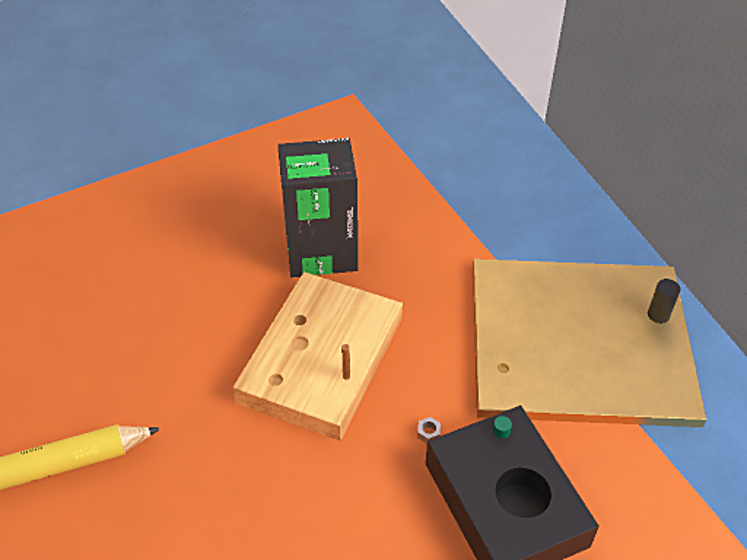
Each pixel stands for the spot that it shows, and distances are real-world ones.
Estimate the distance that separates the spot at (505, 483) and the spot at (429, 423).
~5.9 centimeters
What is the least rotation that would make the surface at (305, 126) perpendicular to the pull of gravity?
~0°
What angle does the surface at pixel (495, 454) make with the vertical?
~90°
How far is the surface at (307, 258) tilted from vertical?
~0°
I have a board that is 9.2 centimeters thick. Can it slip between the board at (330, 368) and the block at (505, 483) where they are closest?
No
